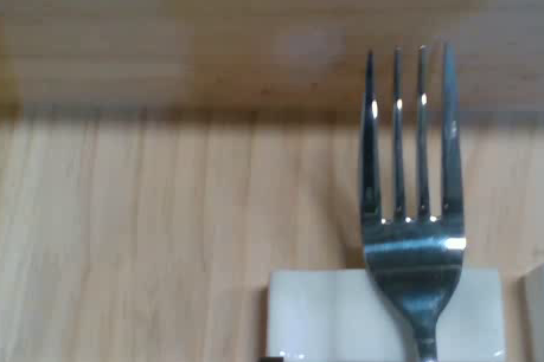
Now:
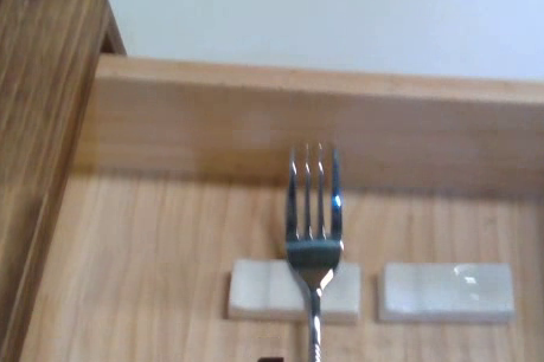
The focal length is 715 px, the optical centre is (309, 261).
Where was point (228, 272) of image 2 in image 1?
[261, 290]
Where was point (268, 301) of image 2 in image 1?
[338, 345]
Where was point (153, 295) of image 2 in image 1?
[133, 335]
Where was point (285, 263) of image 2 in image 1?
[363, 275]
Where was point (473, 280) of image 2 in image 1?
out of view
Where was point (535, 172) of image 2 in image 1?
out of view
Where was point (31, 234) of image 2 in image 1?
out of view
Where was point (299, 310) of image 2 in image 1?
out of view
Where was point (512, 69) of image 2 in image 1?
out of view
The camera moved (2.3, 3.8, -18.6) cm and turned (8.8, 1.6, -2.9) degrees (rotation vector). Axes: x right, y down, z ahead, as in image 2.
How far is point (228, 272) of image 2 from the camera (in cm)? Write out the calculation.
Same point in image 1: (261, 290)
Lens distortion: small
With the camera's turn undone = (261, 290) rotated by (-8.8, -1.6, 2.9) degrees = (236, 399)
Shift in y = 399 - 272 = 127 px
Pixels from centre = 399 - 261 = 138 px
Depth = (focal length × move down - pixels from centre × move ahead) / shift = (715 × 3.8 - 138 × (-18.6)) / 127 = (2717 - (-2566.8)) / 127 = 5283.8 / 127 = 41.6 cm
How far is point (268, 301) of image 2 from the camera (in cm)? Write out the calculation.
Same point in image 1: (338, 345)
Lens distortion: small
With the camera's turn undone = (338, 345) rotated by (-8.8, -1.6, 2.9) degrees = (311, 460)
Shift in y = 460 - 301 = 159 px
Pixels from centre = 460 - 261 = 199 px
Depth = (focal length × move down - pixels from centre × move ahead) / shift = (715 × 3.8 - 199 × (-18.6)) / 159 = (2717 - (-3701.4)) / 159 = 6418.4 / 159 = 40.4 cm
